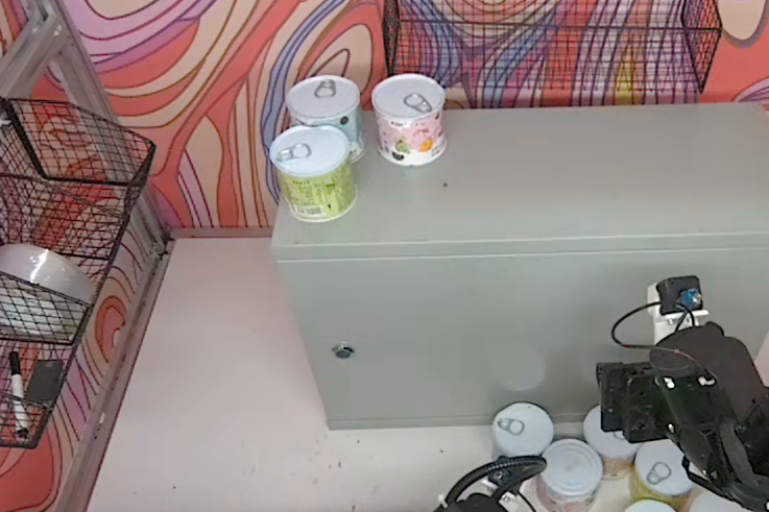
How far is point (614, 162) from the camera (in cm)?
81.3
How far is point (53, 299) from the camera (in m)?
0.72
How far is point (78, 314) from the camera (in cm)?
74.3
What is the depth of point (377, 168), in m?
0.83
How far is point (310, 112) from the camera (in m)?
0.77
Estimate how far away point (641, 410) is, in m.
0.68
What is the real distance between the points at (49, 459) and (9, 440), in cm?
31.3
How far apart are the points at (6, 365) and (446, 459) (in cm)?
49.4
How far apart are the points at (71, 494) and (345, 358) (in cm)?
43.9
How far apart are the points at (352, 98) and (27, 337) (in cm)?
40.7
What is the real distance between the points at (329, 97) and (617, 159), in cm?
30.9
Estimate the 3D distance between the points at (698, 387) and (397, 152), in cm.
41.4
